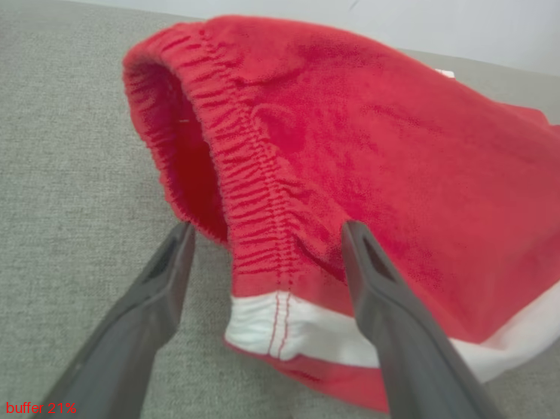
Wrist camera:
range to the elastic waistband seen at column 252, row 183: 11 centimetres
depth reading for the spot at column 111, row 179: 17 centimetres
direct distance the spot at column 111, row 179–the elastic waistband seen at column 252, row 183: 10 centimetres
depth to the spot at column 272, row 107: 12 centimetres
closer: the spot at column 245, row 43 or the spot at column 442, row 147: the spot at column 245, row 43
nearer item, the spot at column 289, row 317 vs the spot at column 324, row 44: the spot at column 289, row 317
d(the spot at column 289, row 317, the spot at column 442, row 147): 10 centimetres
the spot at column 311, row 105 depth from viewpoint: 13 centimetres
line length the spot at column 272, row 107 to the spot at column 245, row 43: 2 centimetres
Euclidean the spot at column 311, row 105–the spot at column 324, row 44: 2 centimetres
